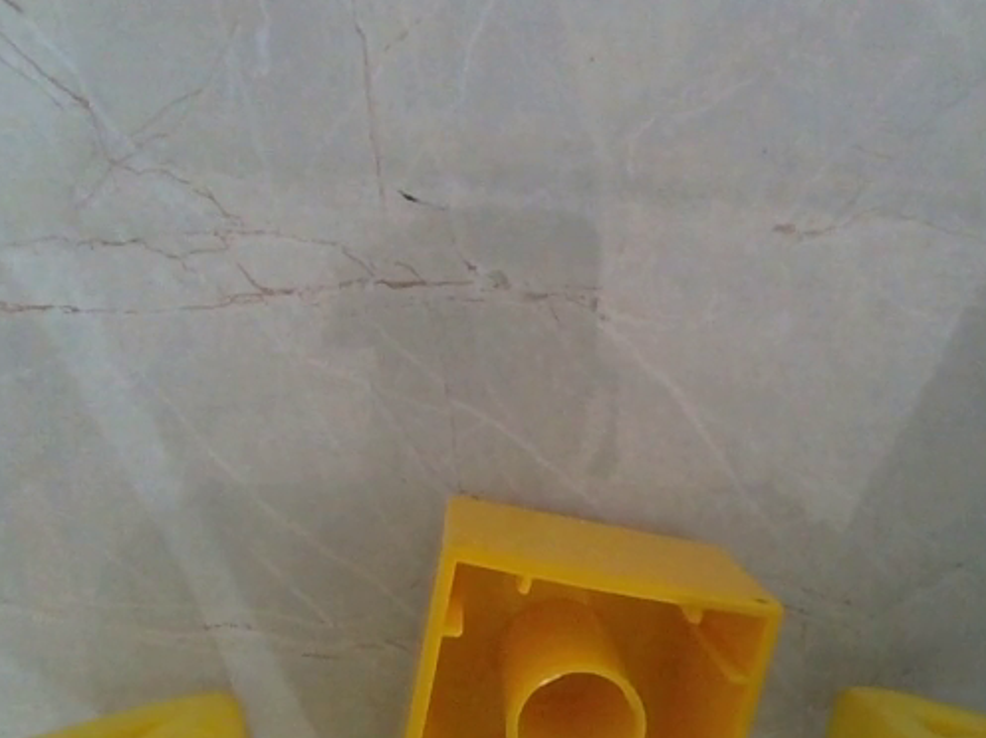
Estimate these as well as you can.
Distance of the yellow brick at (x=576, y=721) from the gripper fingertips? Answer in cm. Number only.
1.5
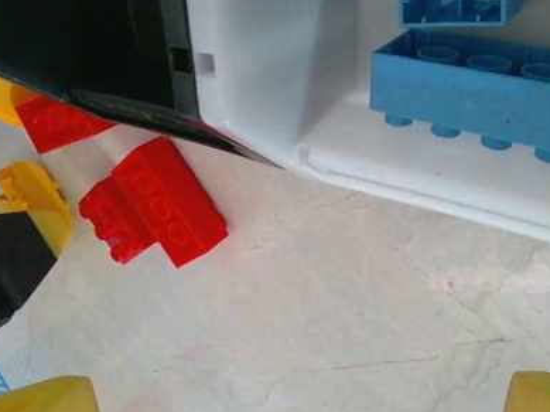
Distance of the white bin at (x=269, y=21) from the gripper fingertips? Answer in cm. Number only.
11.0
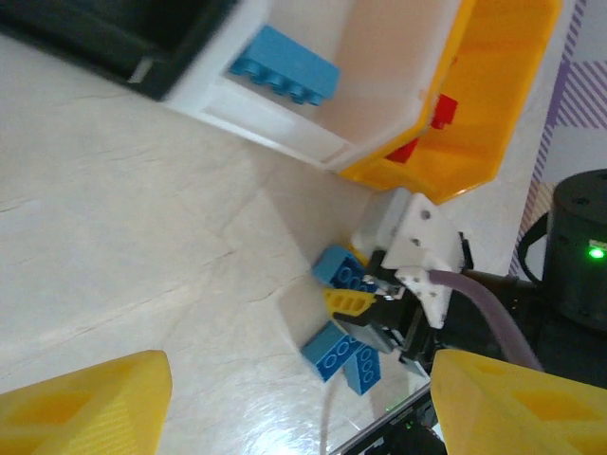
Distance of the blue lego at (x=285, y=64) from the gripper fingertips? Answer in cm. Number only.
16.5
